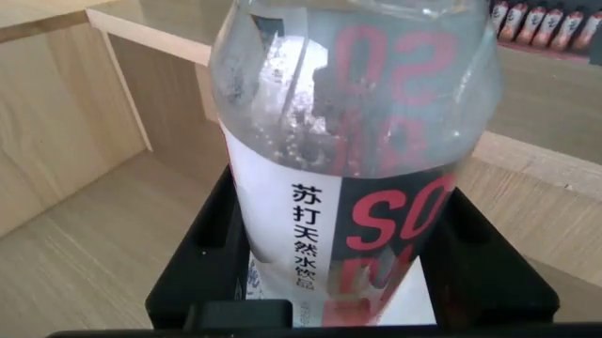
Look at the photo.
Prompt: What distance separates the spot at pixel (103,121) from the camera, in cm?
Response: Roughly 51.2 centimetres from the viewpoint.

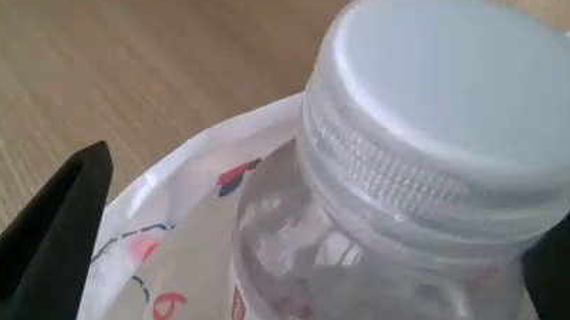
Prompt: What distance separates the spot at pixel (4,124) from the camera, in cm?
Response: Roughly 28.8 centimetres from the viewpoint.

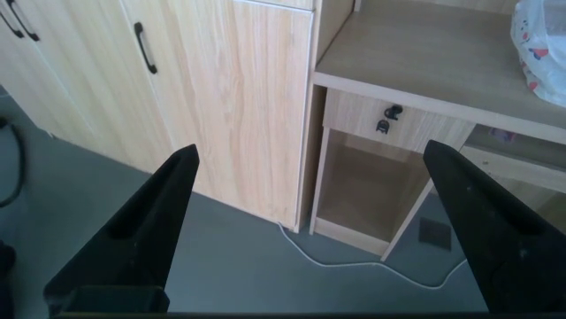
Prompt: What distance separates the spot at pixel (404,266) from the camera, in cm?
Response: Roughly 98.3 centimetres from the viewpoint.

